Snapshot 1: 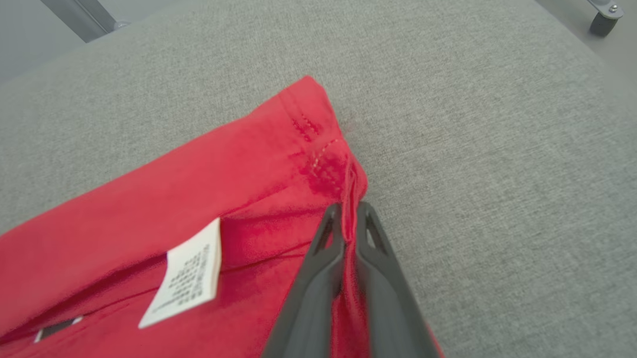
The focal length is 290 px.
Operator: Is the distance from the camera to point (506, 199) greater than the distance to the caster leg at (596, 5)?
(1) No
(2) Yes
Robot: 1
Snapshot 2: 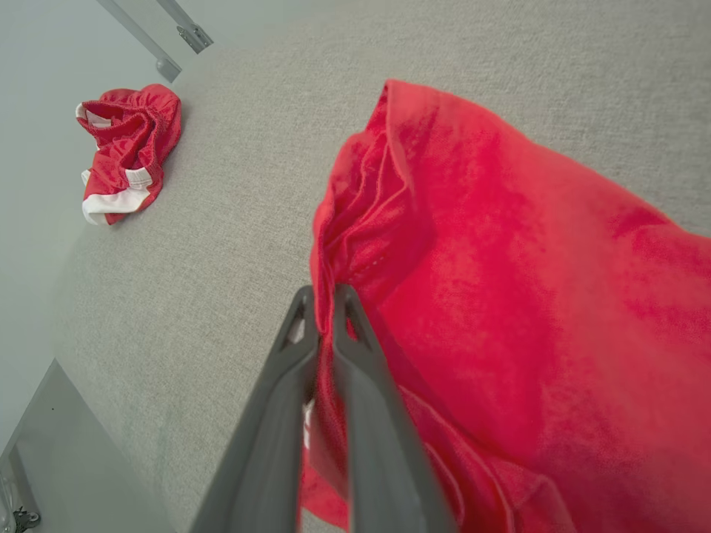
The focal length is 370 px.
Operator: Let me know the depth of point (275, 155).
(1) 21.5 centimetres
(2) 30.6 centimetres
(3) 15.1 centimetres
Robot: 2
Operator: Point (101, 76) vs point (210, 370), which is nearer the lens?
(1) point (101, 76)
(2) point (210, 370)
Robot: 2
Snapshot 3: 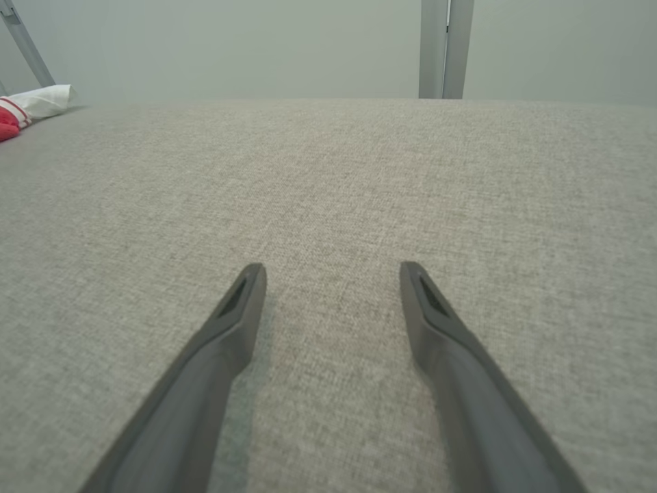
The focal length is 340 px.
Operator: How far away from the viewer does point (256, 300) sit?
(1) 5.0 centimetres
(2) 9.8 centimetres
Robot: 2
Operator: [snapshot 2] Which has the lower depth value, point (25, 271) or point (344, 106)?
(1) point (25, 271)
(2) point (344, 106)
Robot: 2
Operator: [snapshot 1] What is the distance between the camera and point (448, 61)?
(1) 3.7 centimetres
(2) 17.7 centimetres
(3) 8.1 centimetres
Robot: 2
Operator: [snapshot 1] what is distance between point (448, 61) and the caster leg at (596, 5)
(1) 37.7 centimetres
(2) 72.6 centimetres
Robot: 2
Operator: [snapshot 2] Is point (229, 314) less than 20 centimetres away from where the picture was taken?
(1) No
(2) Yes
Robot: 1
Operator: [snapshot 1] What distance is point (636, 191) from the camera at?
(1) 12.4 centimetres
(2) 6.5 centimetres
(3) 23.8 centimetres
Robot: 1
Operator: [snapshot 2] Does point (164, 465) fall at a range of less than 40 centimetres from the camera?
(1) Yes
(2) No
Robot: 1
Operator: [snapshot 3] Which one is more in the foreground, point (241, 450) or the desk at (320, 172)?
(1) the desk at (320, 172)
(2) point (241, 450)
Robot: 2
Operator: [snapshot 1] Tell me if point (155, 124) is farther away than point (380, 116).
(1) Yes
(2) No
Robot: 1
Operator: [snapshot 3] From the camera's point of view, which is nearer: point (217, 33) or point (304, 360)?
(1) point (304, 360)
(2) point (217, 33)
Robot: 1
